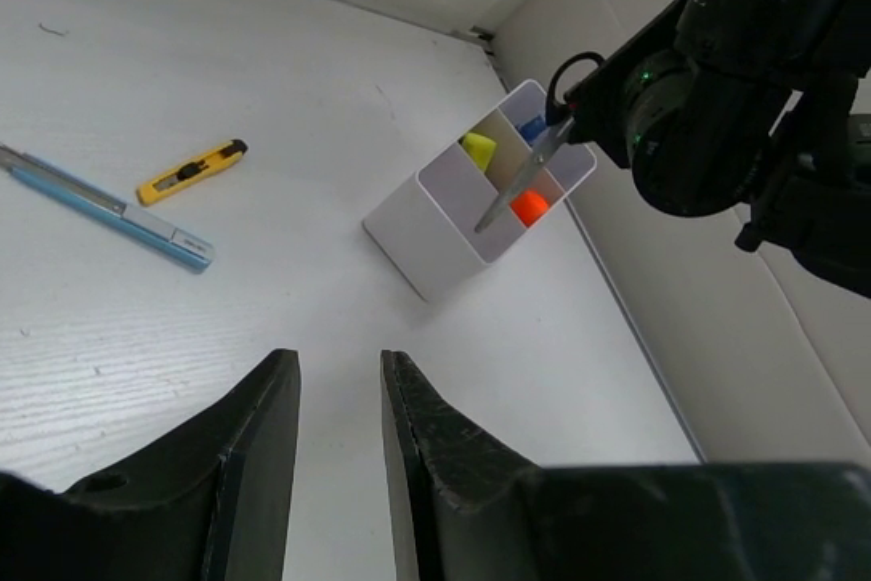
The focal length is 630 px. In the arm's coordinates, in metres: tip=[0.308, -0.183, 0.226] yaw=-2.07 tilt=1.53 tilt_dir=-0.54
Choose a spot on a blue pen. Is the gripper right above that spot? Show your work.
Blue pen: pixel (103, 206)
Going straight down, the gripper lands at: (79, 549)
Gap right in the picture: about -0.036 m (measured in the arm's xy plane; from this camera angle, the point appears right of the landing spot)
Gap up in the picture: about 0.189 m
Picture right, in the arm's axes = (cos(yaw), sin(yaw)) = (cos(-2.07), sin(-2.07)) = (-0.479, -0.878)
Picture up, in the arm's axes = (-sin(yaw), cos(yaw)) = (0.878, -0.479)
Move = gap right * picture right + gap up * picture up = -0.036 * (-0.479, -0.878) + 0.189 * (0.878, -0.479) = (0.183, -0.059) m
New position = tip + move = (0.308, -0.183) + (0.183, -0.059) = (0.491, -0.242) m
Distance to move = sqrt(0.183^2 + (-0.059)^2) = 0.192 m
Lined up (within 0.02 m)? 0.192 >= 0.02, so no
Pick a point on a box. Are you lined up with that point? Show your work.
Box: pixel (446, 228)
Going straight down, the gripper lands at: (79, 549)
Gap right in the picture: about 0.195 m
Gap up in the picture: about 0.248 m
Picture right, in the arm's axes = (cos(yaw), sin(yaw)) = (cos(-2.07), sin(-2.07)) = (-0.479, -0.878)
Picture up, in the arm's axes = (-sin(yaw), cos(yaw)) = (0.878, -0.479)
Move = gap right * picture right + gap up * picture up = 0.195 * (-0.479, -0.878) + 0.248 * (0.878, -0.479) = (0.124, -0.290) m
New position = tip + move = (0.308, -0.183) + (0.124, -0.290) = (0.432, -0.473) m
Distance to move = sqrt(0.124^2 + (-0.290)^2) = 0.315 m
Lined up (within 0.02 m)? 0.315 >= 0.02, so no
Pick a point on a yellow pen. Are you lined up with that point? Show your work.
Yellow pen: pixel (478, 146)
Going straight down, the gripper lands at: (79, 549)
Gap right in the picture: about 0.205 m
Gap up in the picture: about 0.314 m
Picture right, in the arm's axes = (cos(yaw), sin(yaw)) = (cos(-2.07), sin(-2.07)) = (-0.479, -0.878)
Picture up, in the arm's axes = (-sin(yaw), cos(yaw)) = (0.878, -0.479)
Move = gap right * picture right + gap up * picture up = 0.205 * (-0.479, -0.878) + 0.314 * (0.878, -0.479) = (0.177, -0.330) m
New position = tip + move = (0.308, -0.183) + (0.177, -0.330) = (0.485, -0.513) m
Distance to move = sqrt(0.177^2 + (-0.330)^2) = 0.374 m
Lined up (within 0.02 m)? 0.374 >= 0.02, so no
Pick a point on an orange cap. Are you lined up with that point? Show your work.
Orange cap: pixel (533, 206)
Going straight down, the gripper lands at: (79, 549)
Gap right in the picture: about 0.258 m
Gap up in the picture: about 0.277 m
Picture right, in the arm's axes = (cos(yaw), sin(yaw)) = (cos(-2.07), sin(-2.07)) = (-0.479, -0.878)
Picture up, in the arm's axes = (-sin(yaw), cos(yaw)) = (0.878, -0.479)
Move = gap right * picture right + gap up * picture up = 0.258 * (-0.479, -0.878) + 0.277 * (0.878, -0.479) = (0.120, -0.359) m
New position = tip + move = (0.308, -0.183) + (0.120, -0.359) = (0.428, -0.542) m
Distance to move = sqrt(0.120^2 + (-0.359)^2) = 0.379 m
Lined up (within 0.02 m)? 0.379 >= 0.02, so no
